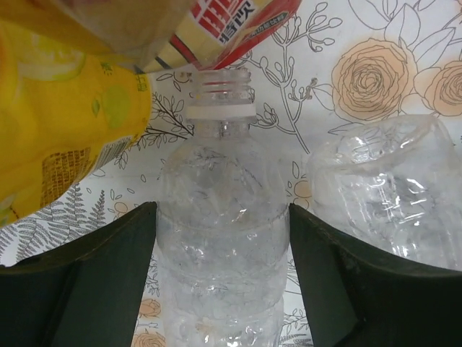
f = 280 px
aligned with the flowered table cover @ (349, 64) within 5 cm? no
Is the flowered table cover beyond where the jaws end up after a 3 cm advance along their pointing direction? yes
